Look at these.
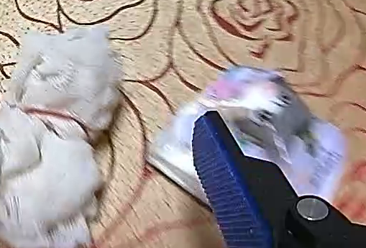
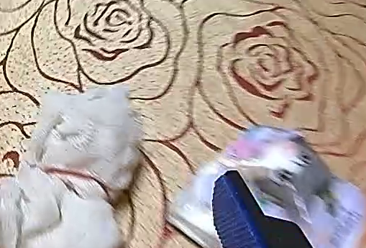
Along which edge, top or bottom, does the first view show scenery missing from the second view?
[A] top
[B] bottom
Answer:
B
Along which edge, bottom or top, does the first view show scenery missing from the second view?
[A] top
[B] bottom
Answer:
B
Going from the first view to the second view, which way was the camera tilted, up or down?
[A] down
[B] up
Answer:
B
